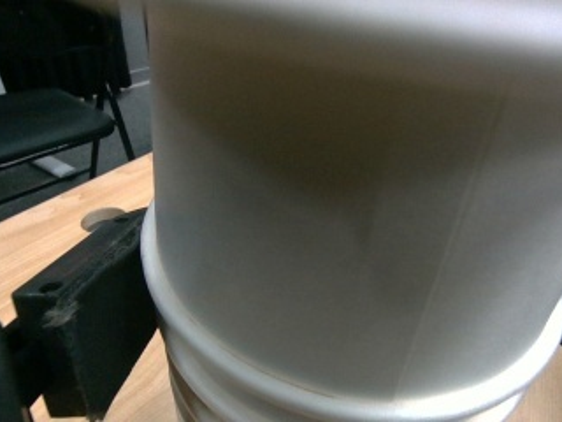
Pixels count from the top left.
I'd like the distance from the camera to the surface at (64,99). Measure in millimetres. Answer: 1256
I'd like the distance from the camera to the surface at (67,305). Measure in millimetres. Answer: 63
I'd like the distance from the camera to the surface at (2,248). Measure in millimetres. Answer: 420
